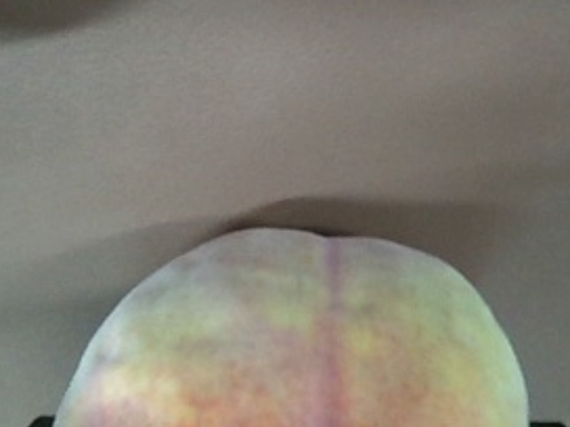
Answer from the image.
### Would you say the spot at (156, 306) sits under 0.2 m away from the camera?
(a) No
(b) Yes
(b)

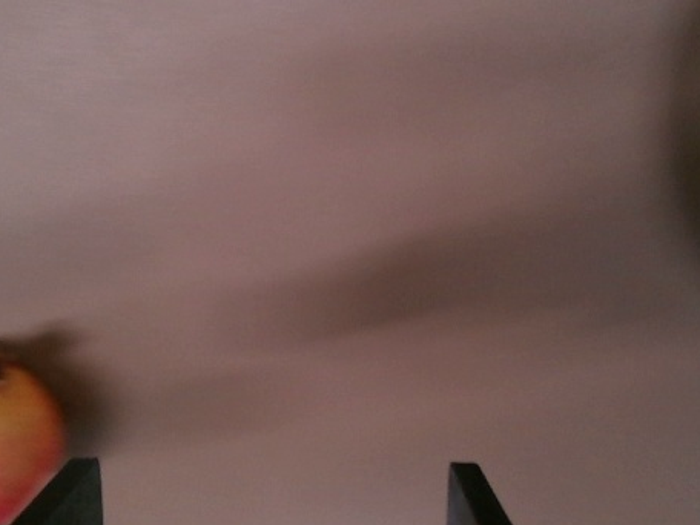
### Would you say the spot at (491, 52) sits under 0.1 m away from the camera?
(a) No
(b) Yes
(a)

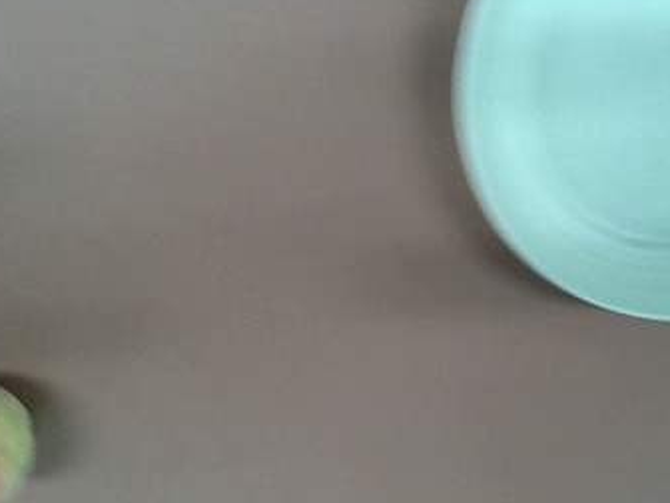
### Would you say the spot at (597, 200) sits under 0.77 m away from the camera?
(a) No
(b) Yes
(b)

